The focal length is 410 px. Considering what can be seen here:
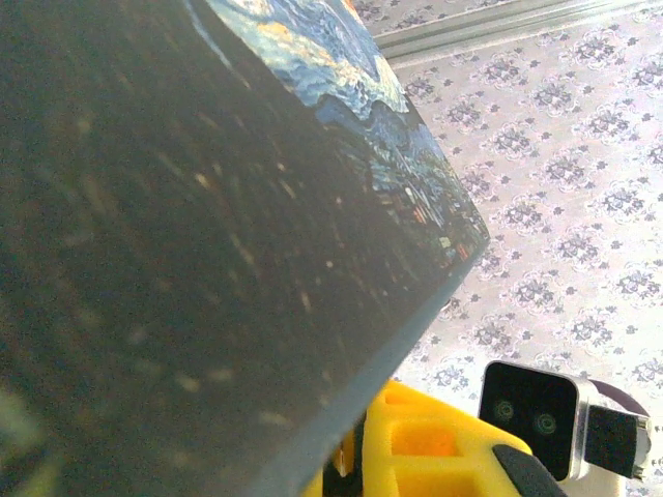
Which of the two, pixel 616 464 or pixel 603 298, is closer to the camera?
pixel 616 464

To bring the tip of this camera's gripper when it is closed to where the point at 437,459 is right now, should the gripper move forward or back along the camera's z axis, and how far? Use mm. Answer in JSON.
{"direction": "back", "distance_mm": 34}

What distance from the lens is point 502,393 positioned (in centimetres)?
18.3

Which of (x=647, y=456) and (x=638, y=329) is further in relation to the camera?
(x=638, y=329)

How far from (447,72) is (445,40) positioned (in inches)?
1.92

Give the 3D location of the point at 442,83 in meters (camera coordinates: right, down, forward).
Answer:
(0.175, -0.273, 0.665)

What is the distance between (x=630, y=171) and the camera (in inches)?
22.38

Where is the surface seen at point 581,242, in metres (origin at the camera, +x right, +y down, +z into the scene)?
(0.350, -0.009, 0.576)

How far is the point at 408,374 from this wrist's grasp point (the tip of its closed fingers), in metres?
0.564

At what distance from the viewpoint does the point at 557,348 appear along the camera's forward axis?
568 mm

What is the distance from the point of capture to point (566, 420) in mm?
165

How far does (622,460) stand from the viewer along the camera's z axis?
0.516 feet

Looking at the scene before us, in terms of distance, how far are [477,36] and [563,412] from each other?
638mm

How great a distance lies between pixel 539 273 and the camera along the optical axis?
587 mm

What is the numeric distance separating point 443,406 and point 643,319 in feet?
2.016

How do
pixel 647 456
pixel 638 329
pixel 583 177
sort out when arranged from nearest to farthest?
pixel 647 456, pixel 638 329, pixel 583 177

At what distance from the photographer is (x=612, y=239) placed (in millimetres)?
565

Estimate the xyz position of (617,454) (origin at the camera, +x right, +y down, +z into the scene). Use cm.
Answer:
(11.1, 8.1, 15.8)

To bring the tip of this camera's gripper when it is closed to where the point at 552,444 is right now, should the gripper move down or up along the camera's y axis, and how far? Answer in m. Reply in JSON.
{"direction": "down", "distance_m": 0.046}

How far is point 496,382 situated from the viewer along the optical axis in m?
0.186

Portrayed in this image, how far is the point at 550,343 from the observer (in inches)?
22.50

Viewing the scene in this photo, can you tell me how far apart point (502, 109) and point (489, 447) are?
66.6 centimetres

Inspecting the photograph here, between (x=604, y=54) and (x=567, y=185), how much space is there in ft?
0.675

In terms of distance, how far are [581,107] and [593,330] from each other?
0.327 metres

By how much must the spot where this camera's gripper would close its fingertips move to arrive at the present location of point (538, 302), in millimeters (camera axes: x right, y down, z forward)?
(290, 42, 490)

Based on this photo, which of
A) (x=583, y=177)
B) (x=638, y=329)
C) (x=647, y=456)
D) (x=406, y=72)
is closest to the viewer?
(x=647, y=456)

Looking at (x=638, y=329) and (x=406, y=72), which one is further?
(x=406, y=72)
